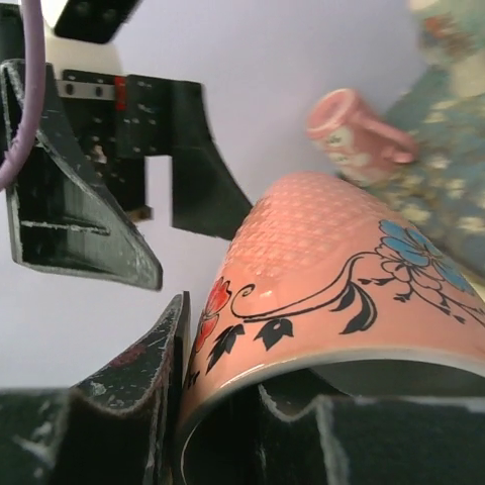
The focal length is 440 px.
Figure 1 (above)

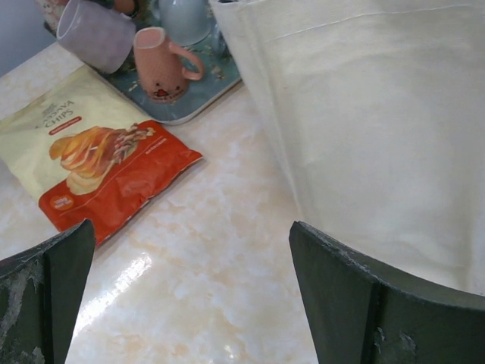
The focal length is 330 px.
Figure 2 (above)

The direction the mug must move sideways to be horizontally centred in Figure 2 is right.
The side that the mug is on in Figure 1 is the right.
